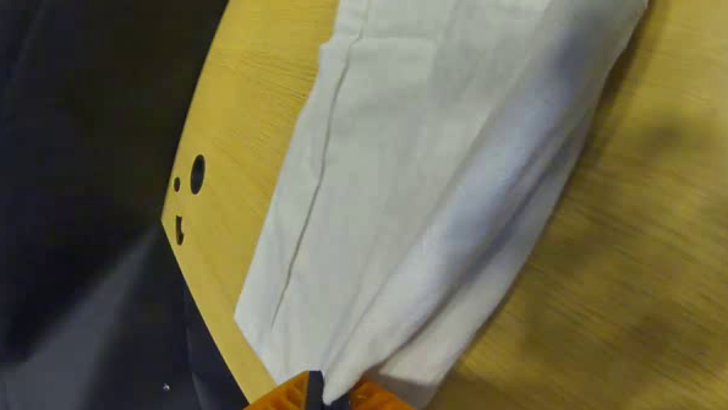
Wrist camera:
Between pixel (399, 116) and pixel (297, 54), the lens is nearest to pixel (399, 116).
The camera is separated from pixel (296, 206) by twenty-eight centimetres.
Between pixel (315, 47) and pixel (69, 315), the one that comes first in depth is pixel (315, 47).
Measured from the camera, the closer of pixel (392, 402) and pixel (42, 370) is pixel (392, 402).
